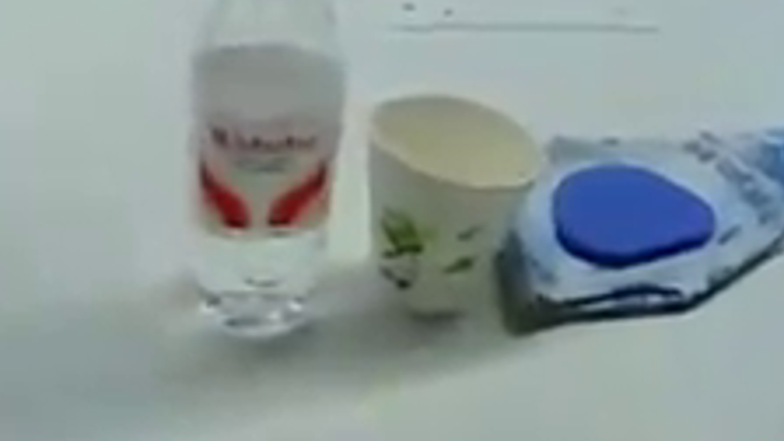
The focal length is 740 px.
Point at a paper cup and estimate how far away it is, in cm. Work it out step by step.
Location: (453, 162)
Endpoints: (455, 99), (455, 313)
Apparent span = 313 - 99 = 214 px
Actual span: about 9.3 cm
Depth = focal length * actual span / apparent span = 740 * 9.3 / 214 = 32.2 cm
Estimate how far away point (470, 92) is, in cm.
50.4
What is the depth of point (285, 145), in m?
0.238
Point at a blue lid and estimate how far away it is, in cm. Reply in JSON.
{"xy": [617, 215], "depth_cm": 40.0}
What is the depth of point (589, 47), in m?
0.617
